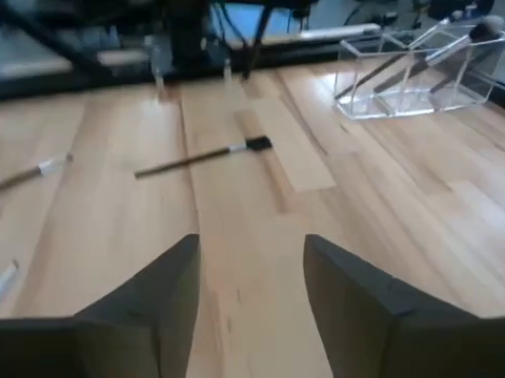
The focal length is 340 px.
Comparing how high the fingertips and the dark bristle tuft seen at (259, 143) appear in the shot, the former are lower.
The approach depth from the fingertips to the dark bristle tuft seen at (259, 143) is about 28.7 centimeters.
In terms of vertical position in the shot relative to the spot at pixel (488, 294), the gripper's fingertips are further up.
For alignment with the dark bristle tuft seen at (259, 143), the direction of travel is right.
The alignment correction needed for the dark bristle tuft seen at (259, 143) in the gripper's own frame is 3.1 centimeters to the right and 3.0 centimeters down.
